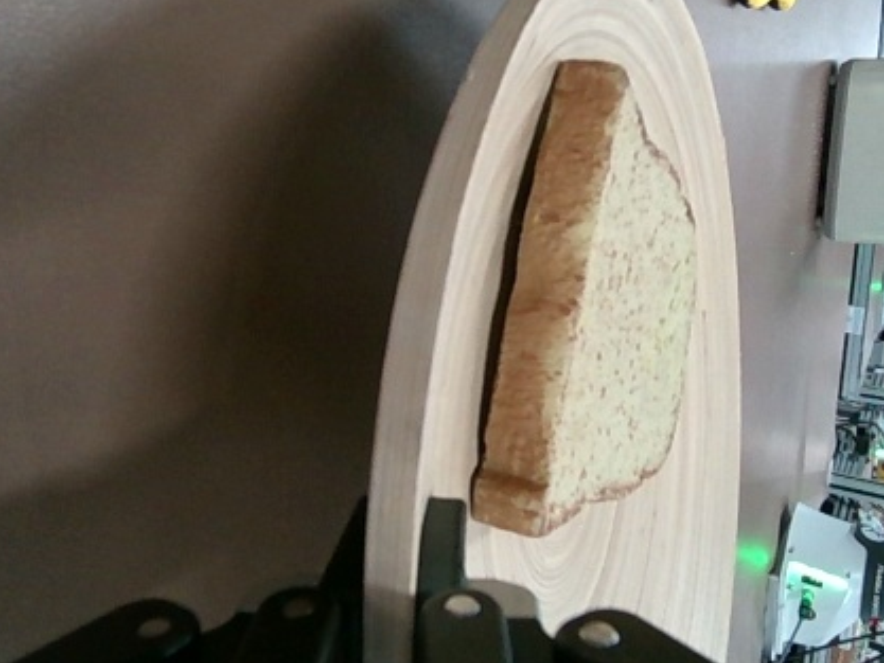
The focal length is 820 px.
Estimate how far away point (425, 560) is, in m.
0.135
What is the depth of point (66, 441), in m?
0.157
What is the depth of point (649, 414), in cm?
26.8
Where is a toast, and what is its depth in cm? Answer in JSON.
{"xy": [607, 320], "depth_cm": 21.8}
